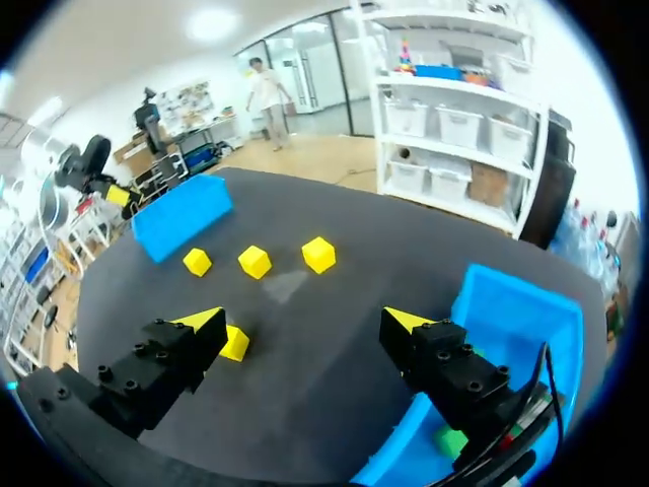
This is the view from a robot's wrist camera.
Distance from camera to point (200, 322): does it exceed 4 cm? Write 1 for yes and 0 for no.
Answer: 1
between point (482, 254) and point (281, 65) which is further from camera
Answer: point (281, 65)
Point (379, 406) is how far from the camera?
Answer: 13.8 cm
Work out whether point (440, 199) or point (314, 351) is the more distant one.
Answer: point (440, 199)
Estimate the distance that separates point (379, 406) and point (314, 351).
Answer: 8.8 cm
